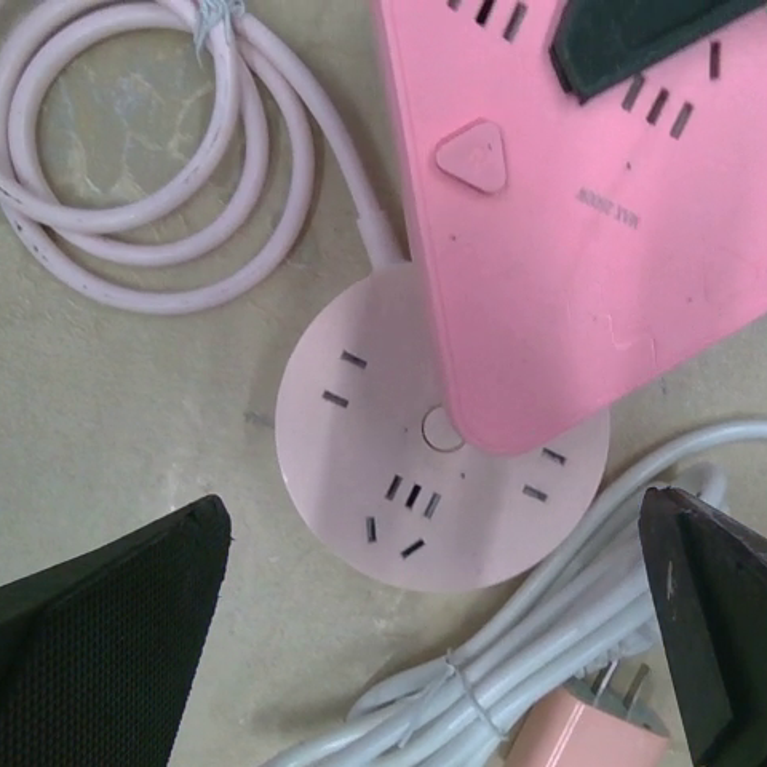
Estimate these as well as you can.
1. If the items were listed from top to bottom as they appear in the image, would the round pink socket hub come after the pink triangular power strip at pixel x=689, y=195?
yes
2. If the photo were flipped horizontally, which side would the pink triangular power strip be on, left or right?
left
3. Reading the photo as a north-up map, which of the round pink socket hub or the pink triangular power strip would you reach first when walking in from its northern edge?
the pink triangular power strip
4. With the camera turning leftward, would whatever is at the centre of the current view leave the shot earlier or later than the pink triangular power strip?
later
